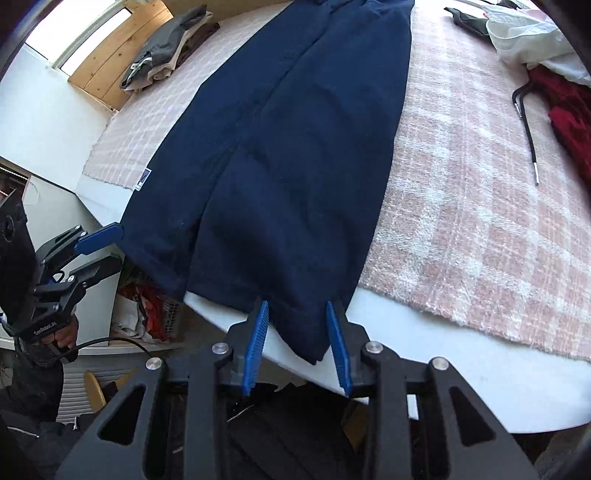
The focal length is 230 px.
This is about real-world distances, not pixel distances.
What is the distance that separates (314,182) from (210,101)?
0.159 m

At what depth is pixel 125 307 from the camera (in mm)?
681

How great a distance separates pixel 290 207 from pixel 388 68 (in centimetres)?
15.1

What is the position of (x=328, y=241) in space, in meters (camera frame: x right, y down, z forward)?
(0.018, -0.001, 0.129)

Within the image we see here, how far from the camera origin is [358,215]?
12.7cm

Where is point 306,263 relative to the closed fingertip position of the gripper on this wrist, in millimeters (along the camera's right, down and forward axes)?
(4, -25, -3)

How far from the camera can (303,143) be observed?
0.443 feet

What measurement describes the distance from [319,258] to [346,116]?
9.6 centimetres

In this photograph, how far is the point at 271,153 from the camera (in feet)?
0.455

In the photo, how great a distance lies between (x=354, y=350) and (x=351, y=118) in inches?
5.41

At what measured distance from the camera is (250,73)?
0.602 ft

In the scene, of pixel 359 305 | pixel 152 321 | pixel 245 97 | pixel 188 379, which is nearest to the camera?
pixel 188 379

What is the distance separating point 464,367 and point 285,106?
21.0 centimetres

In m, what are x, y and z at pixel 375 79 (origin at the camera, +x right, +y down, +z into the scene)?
(0.063, -0.129, 0.136)

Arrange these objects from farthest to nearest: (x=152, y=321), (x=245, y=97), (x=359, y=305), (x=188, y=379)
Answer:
(x=152, y=321)
(x=245, y=97)
(x=359, y=305)
(x=188, y=379)

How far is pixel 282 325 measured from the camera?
124mm

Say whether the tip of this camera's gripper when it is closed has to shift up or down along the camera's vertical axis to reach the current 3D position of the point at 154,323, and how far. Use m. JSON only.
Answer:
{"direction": "down", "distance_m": 0.279}

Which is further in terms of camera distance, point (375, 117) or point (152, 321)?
point (152, 321)

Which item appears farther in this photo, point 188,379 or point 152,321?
point 152,321

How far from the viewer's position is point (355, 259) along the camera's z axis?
12.7cm

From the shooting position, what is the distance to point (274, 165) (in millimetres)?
138

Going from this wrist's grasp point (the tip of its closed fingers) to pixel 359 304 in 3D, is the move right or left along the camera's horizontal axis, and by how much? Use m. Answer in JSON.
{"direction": "right", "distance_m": 0.035}

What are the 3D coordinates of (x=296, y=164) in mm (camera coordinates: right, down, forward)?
(0, -49, 135)

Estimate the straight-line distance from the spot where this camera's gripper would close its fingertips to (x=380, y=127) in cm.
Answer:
12.7

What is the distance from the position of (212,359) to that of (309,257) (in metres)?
0.079

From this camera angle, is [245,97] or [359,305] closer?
[359,305]

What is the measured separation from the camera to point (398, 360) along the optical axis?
0.199 feet
